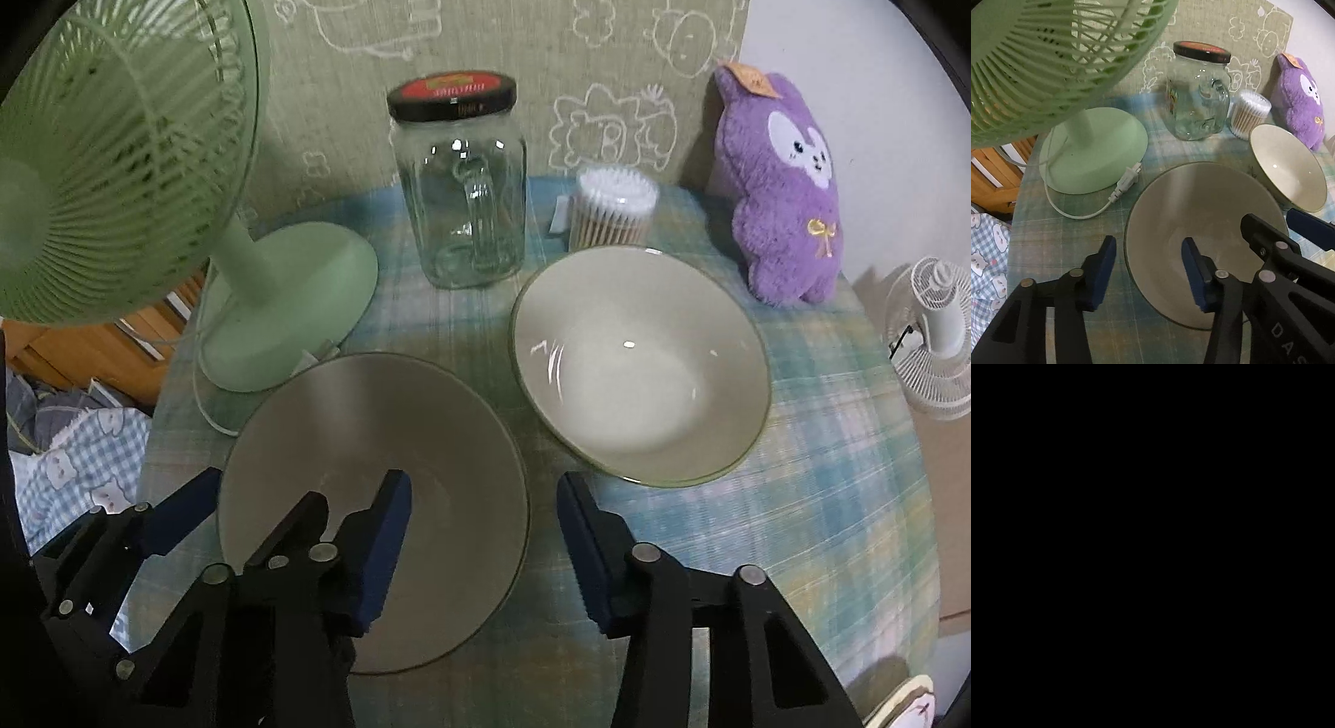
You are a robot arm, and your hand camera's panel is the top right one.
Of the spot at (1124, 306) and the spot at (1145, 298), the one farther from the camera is the spot at (1124, 306).
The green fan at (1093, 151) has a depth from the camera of eight inches.
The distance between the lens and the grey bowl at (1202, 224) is six inches.
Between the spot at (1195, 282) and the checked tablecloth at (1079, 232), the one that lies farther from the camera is the checked tablecloth at (1079, 232).
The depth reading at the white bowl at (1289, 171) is seven inches.
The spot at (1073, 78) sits three inches from the camera.
